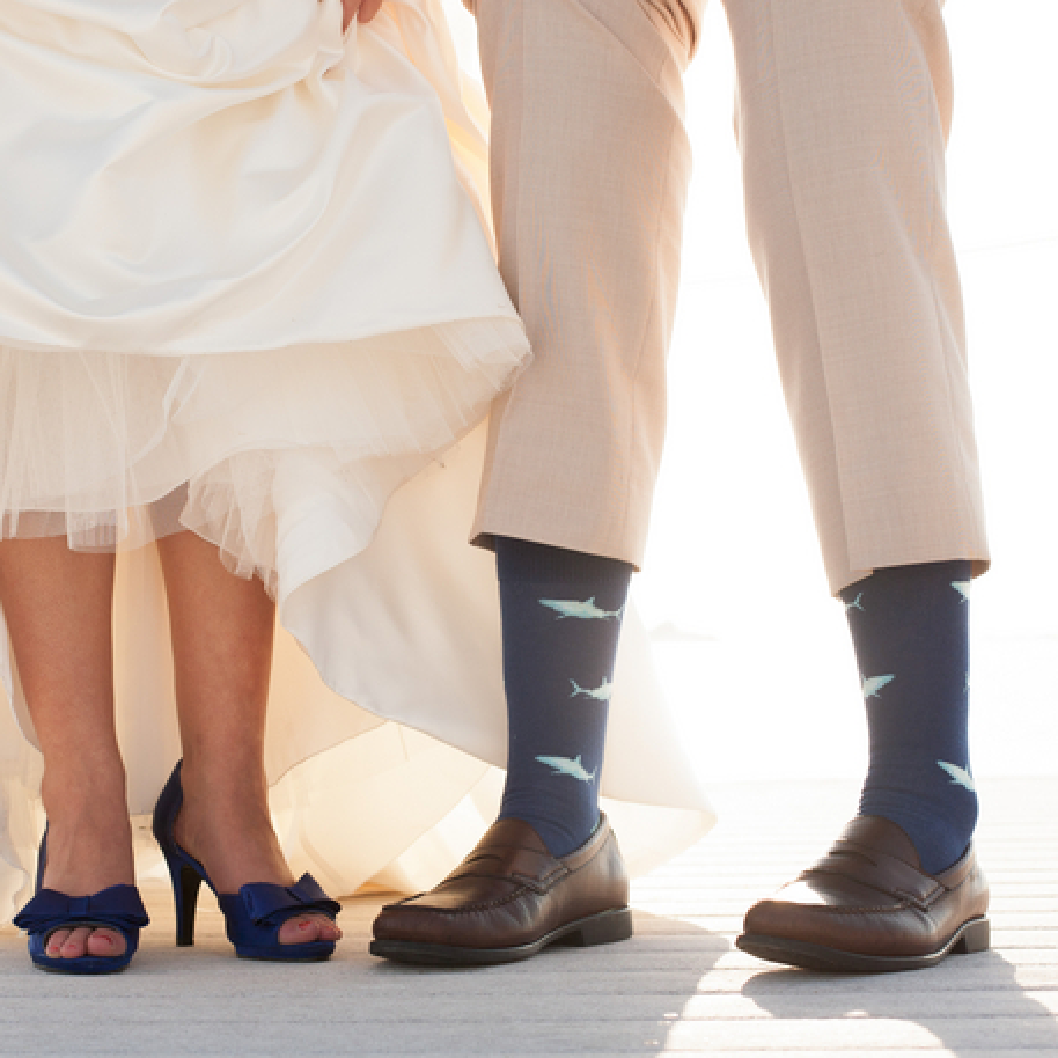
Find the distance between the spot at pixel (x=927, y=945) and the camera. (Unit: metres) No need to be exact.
1.80 m
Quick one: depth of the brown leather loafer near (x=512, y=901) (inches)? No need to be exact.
73 in
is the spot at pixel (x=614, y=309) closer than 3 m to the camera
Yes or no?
yes
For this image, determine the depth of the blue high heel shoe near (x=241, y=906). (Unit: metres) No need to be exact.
1.96 m
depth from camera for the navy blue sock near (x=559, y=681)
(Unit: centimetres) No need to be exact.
196 cm
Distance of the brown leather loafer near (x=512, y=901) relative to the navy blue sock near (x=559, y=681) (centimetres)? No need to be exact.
22 cm
